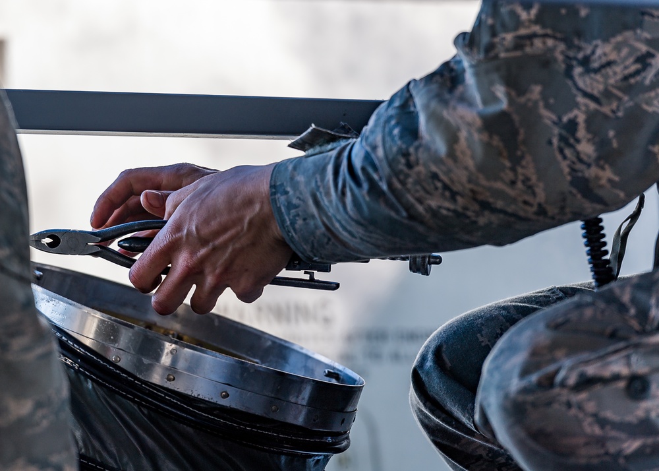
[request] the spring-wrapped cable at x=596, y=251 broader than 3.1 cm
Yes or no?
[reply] No
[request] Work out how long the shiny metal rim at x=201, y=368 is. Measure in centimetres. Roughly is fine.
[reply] Looks like 25 cm.
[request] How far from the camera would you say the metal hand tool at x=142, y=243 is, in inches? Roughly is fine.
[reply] Roughly 30 in.
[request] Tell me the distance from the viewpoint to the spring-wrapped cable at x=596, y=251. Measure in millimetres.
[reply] The camera is 734 mm from the spring-wrapped cable at x=596, y=251.
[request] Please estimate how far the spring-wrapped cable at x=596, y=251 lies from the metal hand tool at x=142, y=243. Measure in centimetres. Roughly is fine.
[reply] Roughly 33 cm.
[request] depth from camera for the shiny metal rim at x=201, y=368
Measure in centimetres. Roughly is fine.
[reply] Approximately 74 cm.
